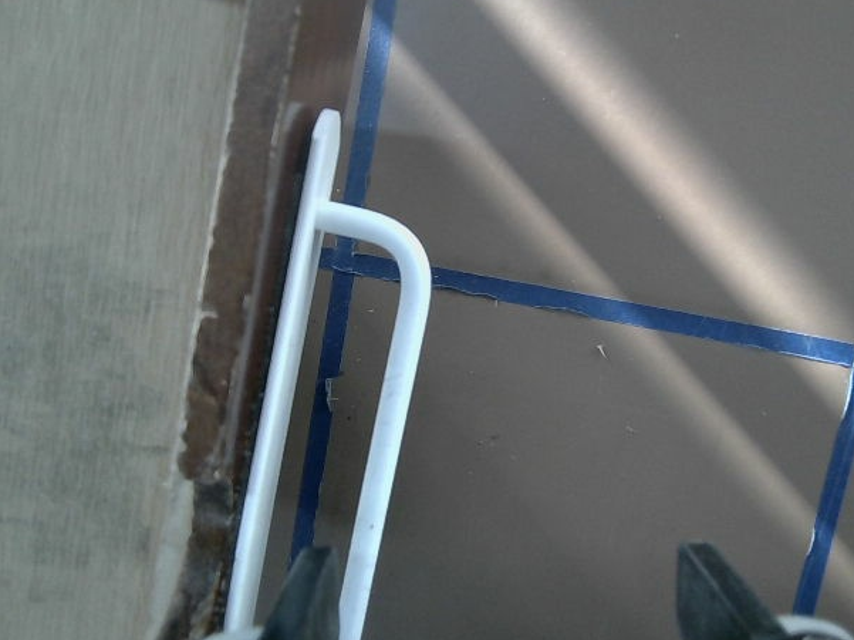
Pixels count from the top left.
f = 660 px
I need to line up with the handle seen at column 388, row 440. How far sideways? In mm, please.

Left 29 mm.

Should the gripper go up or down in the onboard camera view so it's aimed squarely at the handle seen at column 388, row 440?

Up.

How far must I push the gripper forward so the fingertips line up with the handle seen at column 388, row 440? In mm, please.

8 mm.

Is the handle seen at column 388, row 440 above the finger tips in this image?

Yes.

